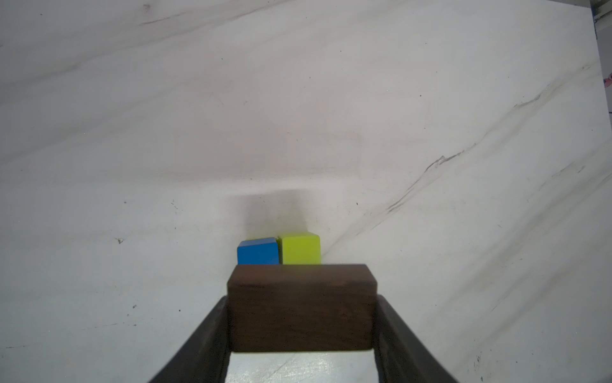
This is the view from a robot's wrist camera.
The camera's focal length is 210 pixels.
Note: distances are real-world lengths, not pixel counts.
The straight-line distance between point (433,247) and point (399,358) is 0.203 m.
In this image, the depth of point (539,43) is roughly 0.296 m.
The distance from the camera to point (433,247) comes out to 0.236 m.
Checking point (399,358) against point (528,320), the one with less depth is point (399,358).
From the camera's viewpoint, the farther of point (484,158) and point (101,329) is point (484,158).
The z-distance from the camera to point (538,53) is 0.294 m.
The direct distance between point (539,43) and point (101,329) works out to 0.584 m.
